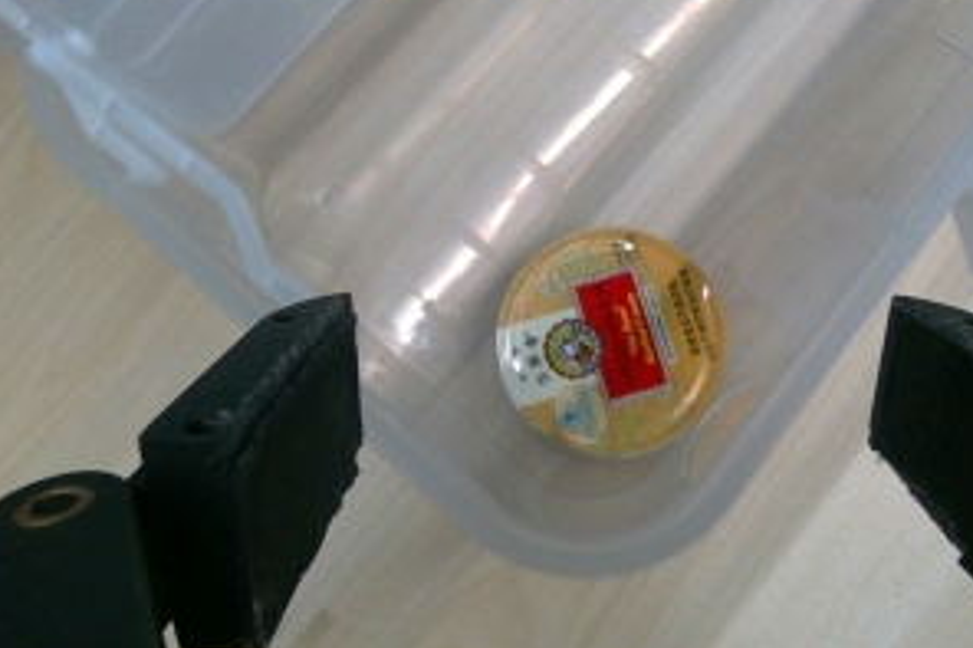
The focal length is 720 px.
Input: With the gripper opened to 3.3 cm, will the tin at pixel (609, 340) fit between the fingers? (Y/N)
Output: N.
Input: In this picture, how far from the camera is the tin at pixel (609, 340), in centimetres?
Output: 21.5 cm.
